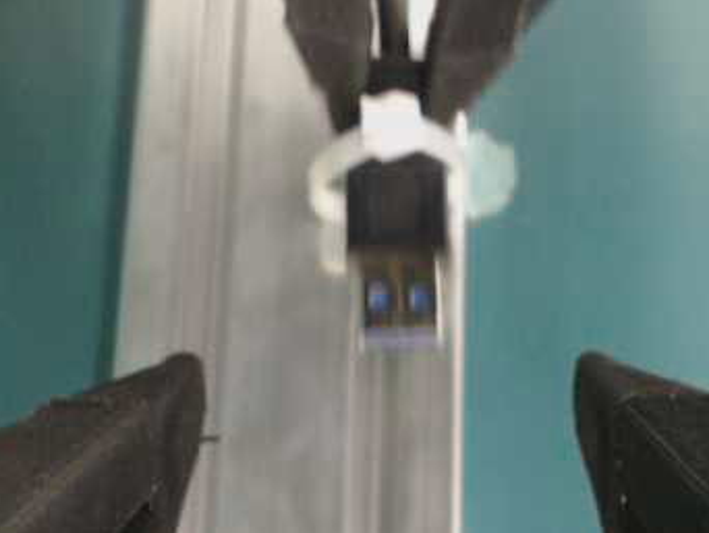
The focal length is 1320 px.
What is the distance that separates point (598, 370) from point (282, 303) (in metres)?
0.095

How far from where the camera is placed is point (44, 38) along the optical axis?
10.78 inches

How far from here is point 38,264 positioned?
25.9 centimetres

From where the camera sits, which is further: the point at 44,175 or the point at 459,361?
the point at 44,175

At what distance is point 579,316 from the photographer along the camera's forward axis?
0.829 ft

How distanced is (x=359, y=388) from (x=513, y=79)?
0.258 ft

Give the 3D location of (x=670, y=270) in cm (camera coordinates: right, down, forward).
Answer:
(6.2, 0.1, 25.5)

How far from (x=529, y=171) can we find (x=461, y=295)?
3.2cm

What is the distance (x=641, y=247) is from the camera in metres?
0.257

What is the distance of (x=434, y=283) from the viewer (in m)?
0.169

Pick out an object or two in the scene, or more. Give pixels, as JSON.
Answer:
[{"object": "ring", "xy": [388, 150]}]

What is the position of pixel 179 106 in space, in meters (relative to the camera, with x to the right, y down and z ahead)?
(-0.032, -0.029, 0.243)

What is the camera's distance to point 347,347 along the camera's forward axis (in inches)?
9.04

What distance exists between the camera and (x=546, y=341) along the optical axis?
0.824 feet

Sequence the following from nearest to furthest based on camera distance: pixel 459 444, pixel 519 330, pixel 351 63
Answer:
pixel 351 63 → pixel 459 444 → pixel 519 330

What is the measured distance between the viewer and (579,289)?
0.834 ft

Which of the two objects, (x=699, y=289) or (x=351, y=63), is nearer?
(x=351, y=63)

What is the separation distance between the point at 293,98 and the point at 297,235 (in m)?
0.027
